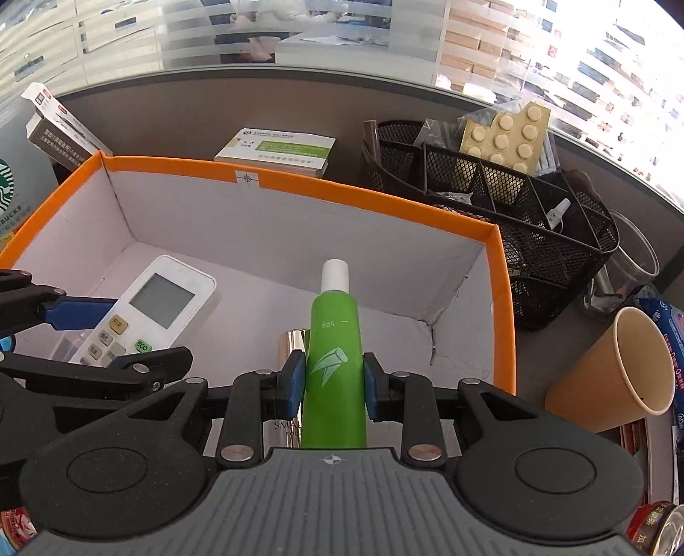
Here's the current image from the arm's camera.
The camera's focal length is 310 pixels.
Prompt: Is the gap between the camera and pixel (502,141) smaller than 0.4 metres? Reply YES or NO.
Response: YES

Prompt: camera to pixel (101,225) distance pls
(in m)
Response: 0.219 metres

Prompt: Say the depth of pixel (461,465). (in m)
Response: 0.050 metres

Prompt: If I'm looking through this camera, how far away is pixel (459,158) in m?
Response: 0.213 metres

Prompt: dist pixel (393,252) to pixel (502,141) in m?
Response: 0.140 metres

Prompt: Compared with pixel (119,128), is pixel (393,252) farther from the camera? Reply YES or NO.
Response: NO

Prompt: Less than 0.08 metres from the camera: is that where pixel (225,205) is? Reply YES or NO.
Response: NO

